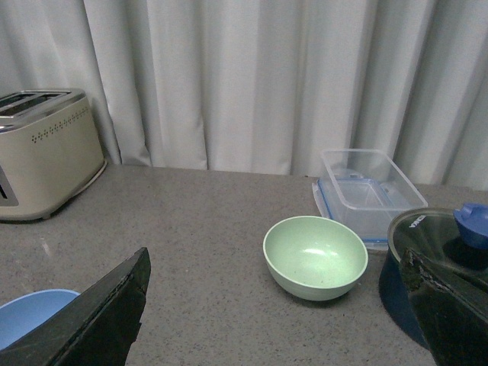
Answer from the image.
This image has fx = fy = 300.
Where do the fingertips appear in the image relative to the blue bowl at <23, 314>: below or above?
above

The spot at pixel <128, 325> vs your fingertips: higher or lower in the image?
lower

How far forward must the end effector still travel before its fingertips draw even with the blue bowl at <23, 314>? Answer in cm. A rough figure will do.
14

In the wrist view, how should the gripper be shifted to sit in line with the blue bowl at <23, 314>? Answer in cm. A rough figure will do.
25 to the left / 21 down

